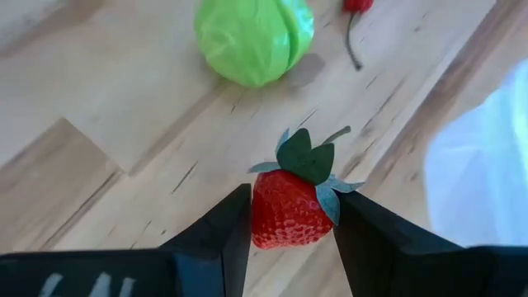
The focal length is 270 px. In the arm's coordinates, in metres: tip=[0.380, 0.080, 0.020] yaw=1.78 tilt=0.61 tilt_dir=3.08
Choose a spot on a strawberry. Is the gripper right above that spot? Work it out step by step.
Strawberry: at (286, 205)
Where the gripper would land: (292, 194)
Error right in the image ~ -0.006 m
Error up in the image ~ -0.005 m
Image right, in the arm's axes = (cos(yaw), sin(yaw)) = (cos(1.78), sin(1.78)) = (-0.208, 0.978)
Image up, in the arm's axes = (-sin(yaw), cos(yaw)) = (-0.978, -0.208)
Move = error right * image right + error up * image up = -0.006 * (-0.208, 0.978) + (-0.005) * (-0.978, -0.208) = (0.006, -0.005) m
Target = tip + move = (0.380, 0.080) + (0.006, -0.005) = (0.386, 0.075) m
Distance to move = sqrt(0.006**2 + (-0.005)**2) = 0.008 m
Lined up (within 0.02 m)? 0.008 < 0.02, so yes
